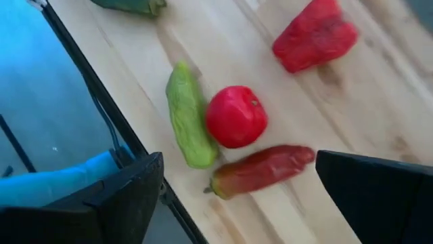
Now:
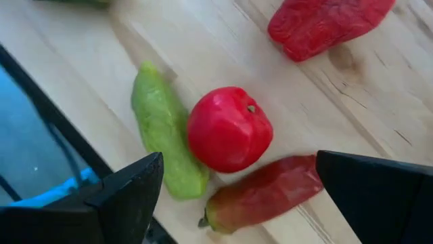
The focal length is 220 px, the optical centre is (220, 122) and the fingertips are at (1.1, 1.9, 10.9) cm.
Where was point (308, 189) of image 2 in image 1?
[291, 170]
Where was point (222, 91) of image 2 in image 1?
[234, 88]
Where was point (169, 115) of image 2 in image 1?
[193, 102]
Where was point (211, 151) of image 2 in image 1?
[221, 129]
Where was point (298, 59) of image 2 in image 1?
[291, 71]
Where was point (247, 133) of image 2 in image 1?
[249, 118]
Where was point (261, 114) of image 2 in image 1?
[261, 108]
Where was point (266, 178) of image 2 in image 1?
[260, 158]
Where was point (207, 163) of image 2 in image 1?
[217, 139]
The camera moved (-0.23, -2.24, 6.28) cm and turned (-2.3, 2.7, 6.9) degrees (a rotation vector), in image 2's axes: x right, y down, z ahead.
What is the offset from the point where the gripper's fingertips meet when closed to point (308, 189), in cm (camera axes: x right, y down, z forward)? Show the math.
Same point in image 1: (291, 170)
Lens distortion: small
Without the rotation = (291, 170) rotated by (2.3, -2.7, -6.9) degrees = (284, 152)
Disparity in y = 152 - 189 = -37 px
Pixels from centre = 152 - 122 = 30 px
Depth = (focal length * move down - pixels from centre * move ahead) / disparity = (220 * (-2.24) - 30 * 6.28) / (-37) = (-492.8 - 188.4) / (-37) = -681.2 / (-37) = 18.4 cm
Right of the camera = (x - centre x) * depth / focal length = (308 - 220) * 18.4 / 220 = 7.4 cm
Down from the camera = (y - centre y) * depth / focal length = (189 - 122) * 18.4 / 220 = 5.6 cm
From the fingertips = (right, down, depth) - fingertips = (7.4, 5.6, 18.4) - (1.1, 1.9, 10.9) = (6.3, 3.7, 7.5) cm
Between the fingers? no
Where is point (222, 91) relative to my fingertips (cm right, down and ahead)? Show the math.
Same point in image 1: (234, 88)
Lens distortion: small
Without the rotation = (234, 88) rotated by (2.3, -2.7, -6.9) degrees = (219, 78)
Disparity in y = 78 - 91 = -13 px
Pixels from centre = 78 - 122 = -44 px
Depth = (focal length * move down - pixels from centre * move ahead) / disparity = (220 * (-2.24) - (-44) * 6.28) / (-13) = (-492.8 - (-276.32)) / (-13) = -216.48 / (-13) = 16.7 cm
Right of the camera = (x - centre x) * depth / focal length = (222 - 220) * 16.7 / 220 = 0.2 cm
Down from the camera = (y - centre y) * depth / focal length = (91 - 122) * 16.7 / 220 = -2.4 cm
From the fingertips = (right, down, depth) - fingertips = (0.2, -2.4, 16.7) - (1.1, 1.9, 10.9) = (-0.9, -4.3, 5.8) cm
Between the fingers? no
